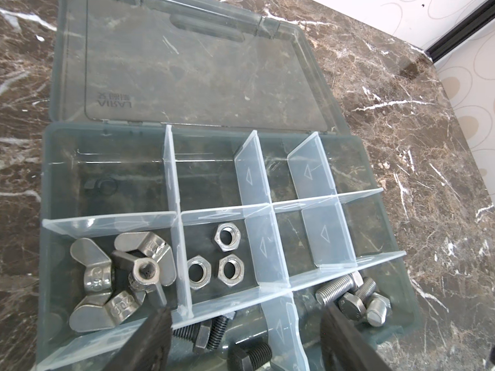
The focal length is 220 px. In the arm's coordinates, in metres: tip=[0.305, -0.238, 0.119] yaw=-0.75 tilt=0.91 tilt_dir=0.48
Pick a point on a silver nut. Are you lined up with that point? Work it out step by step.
Silver nut: at (235, 279)
Where the gripper would land if lowered vertically: (211, 311)
Offset right in the image ≈ 0.033 m
Offset up in the image ≈ 0.020 m
Image right, in the arm's axes = (cos(yaw), sin(yaw)) = (cos(-0.75), sin(-0.75)) = (0.732, -0.682)
Image up, in the arm's axes = (-sin(yaw), cos(yaw)) = (0.682, 0.732)
Move = offset right × image right + offset up × image up = 0.033 × (0.732, -0.682) + 0.020 × (0.682, 0.732) = (0.038, -0.008) m
Target = tip + move = (0.305, -0.238) + (0.038, -0.008) = (0.343, -0.246) m
Distance to move = √(0.038² + (-0.008)²) = 0.039 m
Lined up (within 0.02 m)? 0.039 ≥ 0.02, so no
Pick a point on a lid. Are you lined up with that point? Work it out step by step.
Lid: at (198, 61)
Where the gripper would land if lowered vertically: (211, 311)
Offset right in the image ≈ -0.015 m
Offset up in the image ≈ 0.249 m
Image right, in the arm's axes = (cos(yaw), sin(yaw)) = (cos(-0.75), sin(-0.75)) = (0.732, -0.682)
Image up, in the arm's axes = (-sin(yaw), cos(yaw)) = (0.682, 0.732)
Move = offset right × image right + offset up × image up = -0.015 × (0.732, -0.682) + 0.249 × (0.682, 0.732) = (0.159, 0.192) m
Target = tip + move = (0.305, -0.238) + (0.159, 0.192) = (0.464, -0.046) m
Distance to move = √(0.159² + 0.192²) = 0.249 m
Lined up (within 0.02 m)? 0.249 ≥ 0.02, so no
